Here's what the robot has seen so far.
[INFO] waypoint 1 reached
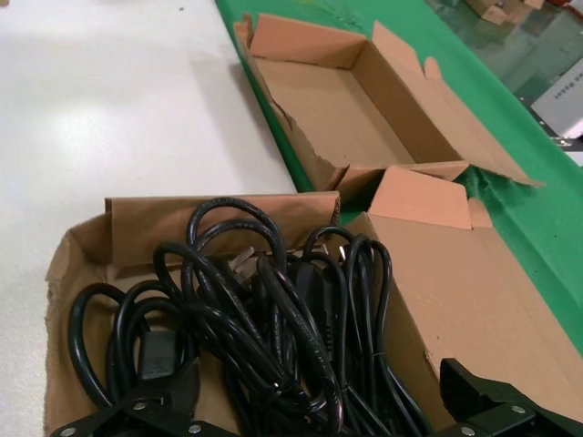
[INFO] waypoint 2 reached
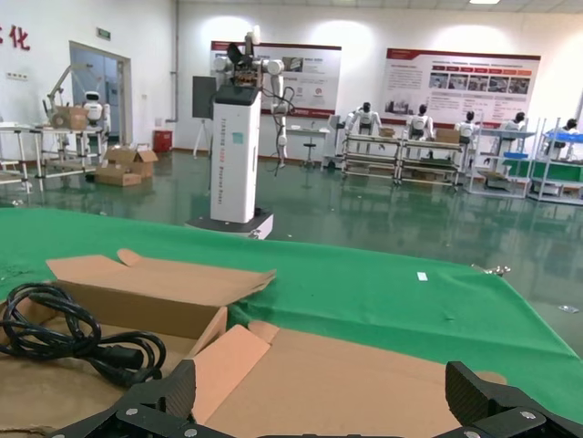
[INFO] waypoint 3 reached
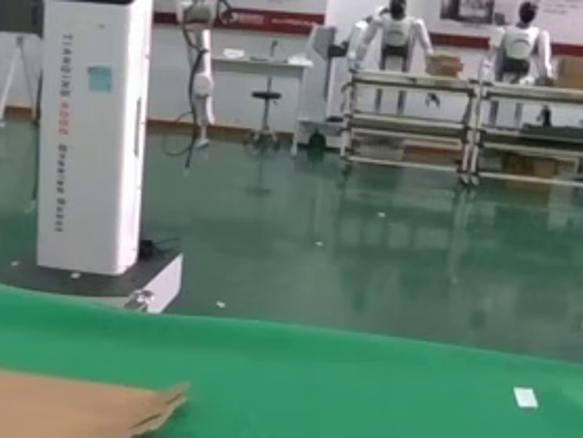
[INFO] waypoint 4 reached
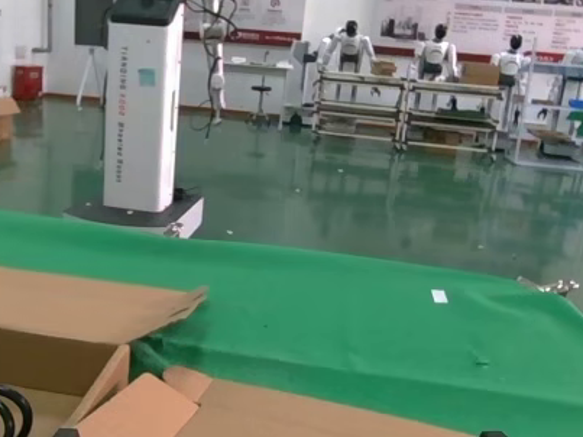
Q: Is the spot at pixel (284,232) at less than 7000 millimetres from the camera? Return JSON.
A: {"value": true}
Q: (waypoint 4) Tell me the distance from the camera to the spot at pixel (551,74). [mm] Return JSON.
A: {"value_mm": 6038}
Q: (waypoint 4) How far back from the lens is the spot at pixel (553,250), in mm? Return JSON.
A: {"value_mm": 3522}
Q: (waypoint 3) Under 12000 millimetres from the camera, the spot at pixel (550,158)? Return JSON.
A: {"value": true}
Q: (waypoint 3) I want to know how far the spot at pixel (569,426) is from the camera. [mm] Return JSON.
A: {"value_mm": 659}
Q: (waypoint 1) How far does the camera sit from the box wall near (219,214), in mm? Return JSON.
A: {"value_mm": 241}
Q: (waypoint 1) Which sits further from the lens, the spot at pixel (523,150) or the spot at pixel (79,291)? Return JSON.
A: {"value": "spot at pixel (523,150)"}
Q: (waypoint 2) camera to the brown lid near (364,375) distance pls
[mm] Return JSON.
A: {"value_mm": 401}
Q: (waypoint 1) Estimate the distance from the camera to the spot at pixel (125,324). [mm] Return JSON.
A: {"value_mm": 209}
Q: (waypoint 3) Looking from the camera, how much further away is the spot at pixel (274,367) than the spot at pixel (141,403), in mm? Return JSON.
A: {"value_mm": 122}
